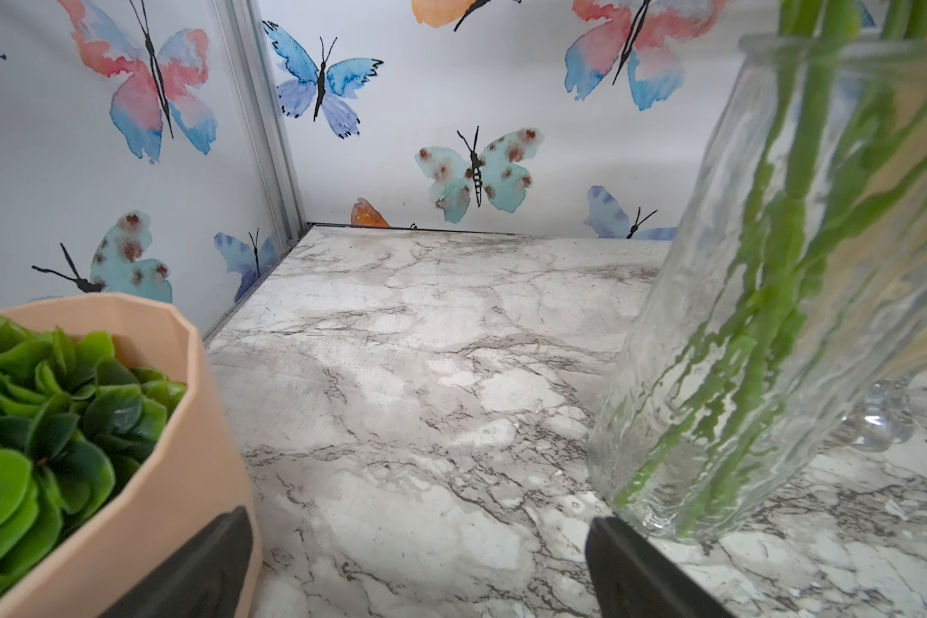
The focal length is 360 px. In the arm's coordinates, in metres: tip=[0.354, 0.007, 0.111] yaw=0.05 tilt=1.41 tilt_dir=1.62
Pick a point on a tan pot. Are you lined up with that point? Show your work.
Tan pot: at (189, 485)
Where the gripper would land if lowered vertically: below the picture
Gap right in the picture ≈ -0.068 m
Gap up in the picture ≈ 0.014 m
Picture right, in the arm's axes = (cos(yaw), sin(yaw)) = (cos(0.05), sin(0.05)) = (0.999, 0.050)
Picture up, in the arm's axes = (-sin(yaw), cos(yaw)) = (-0.050, 0.999)
Move = gap right × picture right + gap up × picture up = -0.068 × (0.999, 0.050) + 0.014 × (-0.050, 0.999) = (-0.069, 0.011) m
Target = tip + move = (0.354, 0.007) + (-0.069, 0.011) = (0.285, 0.018) m
Length of the move = √((-0.069)² + 0.011²) = 0.070 m
Lined up (within 0.02 m)? 0.070 ≥ 0.02, so no
